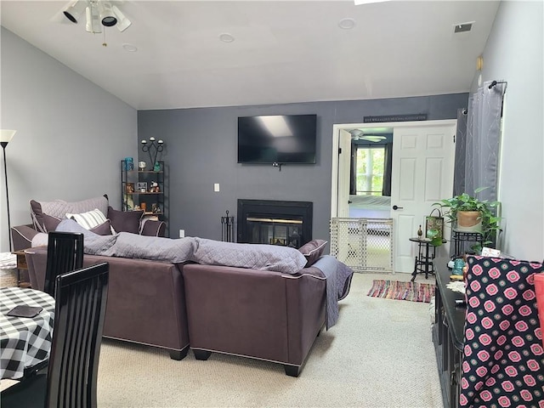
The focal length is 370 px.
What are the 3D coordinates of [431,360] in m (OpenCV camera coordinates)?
(1.13, 1.12, 2.61)

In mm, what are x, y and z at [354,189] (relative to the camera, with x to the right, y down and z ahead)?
(2136, -365, 9562)

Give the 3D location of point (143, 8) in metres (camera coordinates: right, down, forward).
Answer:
(-1.28, -1.95, 3.65)

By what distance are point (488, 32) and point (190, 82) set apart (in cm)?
365

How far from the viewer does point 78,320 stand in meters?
1.40

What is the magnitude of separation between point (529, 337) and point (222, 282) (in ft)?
5.39

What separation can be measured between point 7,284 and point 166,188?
277cm

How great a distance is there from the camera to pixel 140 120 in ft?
21.1

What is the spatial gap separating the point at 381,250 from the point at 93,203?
4.18 m

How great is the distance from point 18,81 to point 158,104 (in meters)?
2.04

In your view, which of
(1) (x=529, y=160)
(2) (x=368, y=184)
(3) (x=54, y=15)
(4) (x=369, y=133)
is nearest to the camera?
(1) (x=529, y=160)

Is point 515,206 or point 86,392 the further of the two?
point 515,206

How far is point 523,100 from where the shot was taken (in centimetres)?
210

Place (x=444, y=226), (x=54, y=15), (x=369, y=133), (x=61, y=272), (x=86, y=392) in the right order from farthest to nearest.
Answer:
(x=369, y=133) > (x=444, y=226) > (x=54, y=15) > (x=61, y=272) > (x=86, y=392)

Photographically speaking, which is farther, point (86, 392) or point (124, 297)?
point (124, 297)

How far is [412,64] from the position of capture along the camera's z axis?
4.18 metres

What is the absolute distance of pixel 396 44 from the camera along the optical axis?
12.6ft

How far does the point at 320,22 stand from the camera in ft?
11.7

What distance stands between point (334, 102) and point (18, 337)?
15.6 feet

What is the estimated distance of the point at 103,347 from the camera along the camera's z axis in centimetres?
279

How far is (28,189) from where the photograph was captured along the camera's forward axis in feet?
15.2

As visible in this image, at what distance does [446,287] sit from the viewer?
6.53 feet

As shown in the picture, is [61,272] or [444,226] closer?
[61,272]
